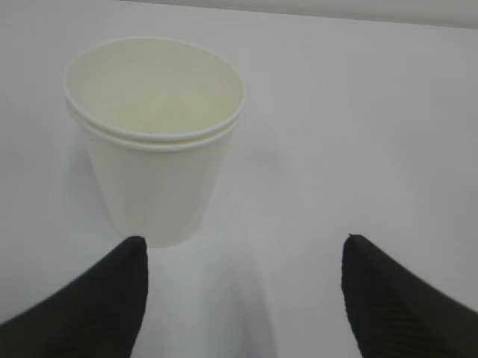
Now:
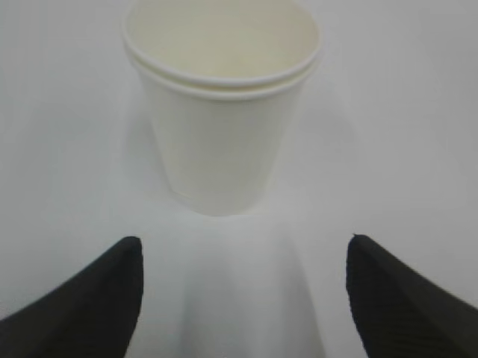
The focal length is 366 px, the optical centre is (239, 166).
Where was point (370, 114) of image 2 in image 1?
[304, 149]
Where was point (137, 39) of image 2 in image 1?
[79, 93]
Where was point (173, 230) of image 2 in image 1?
hidden
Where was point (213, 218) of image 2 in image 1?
[156, 252]
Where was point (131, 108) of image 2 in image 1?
[76, 143]
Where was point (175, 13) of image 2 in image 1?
[117, 65]
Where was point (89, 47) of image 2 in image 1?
[35, 80]
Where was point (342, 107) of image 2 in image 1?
[279, 142]
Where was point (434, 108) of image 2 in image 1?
[359, 143]
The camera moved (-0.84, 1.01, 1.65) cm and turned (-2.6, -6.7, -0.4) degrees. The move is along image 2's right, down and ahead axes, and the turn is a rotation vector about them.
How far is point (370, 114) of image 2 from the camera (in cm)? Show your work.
In image 1: (304, 149)
Lens distortion: small
Corrected for the turn = (304, 149) rotated by (2.6, 6.7, 0.4) degrees = (350, 132)
Disparity in x = 350 - 370 = -20 px
Pixels from centre = 350 - 239 = 111 px
Depth = (focal length × move right - pixels from centre × move ahead) / disparity = (366 × (-0.84) - 111 × 1.65) / (-20) = (-307.44 - 183.15) / (-20) = -490.59 / (-20) = 24.5 cm
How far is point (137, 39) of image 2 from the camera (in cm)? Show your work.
In image 1: (79, 93)
Lens distortion: small
Corrected for the turn = (79, 93) rotated by (2.6, 6.7, 0.4) degrees = (127, 78)
Disparity in y = 78 - 39 = 39 px
Pixels from centre = 78 - 166 = -88 px
Depth = (focal length × move down - pixels from centre × move ahead) / disparity = (366 × 1.01 - (-88) × 1.65) / 39 = (369.66 - (-145.2)) / 39 = 514.86 / 39 = 13.2 cm
